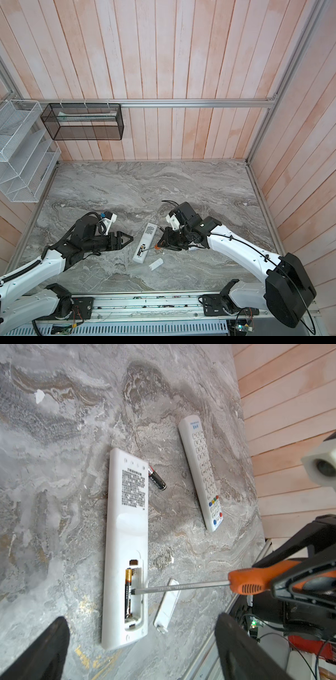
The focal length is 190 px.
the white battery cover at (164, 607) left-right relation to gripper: Right.
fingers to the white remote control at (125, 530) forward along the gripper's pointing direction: 10.1 cm.
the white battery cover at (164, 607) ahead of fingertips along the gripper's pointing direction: 10.6 cm.
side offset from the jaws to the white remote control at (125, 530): Left by 1.4 cm.
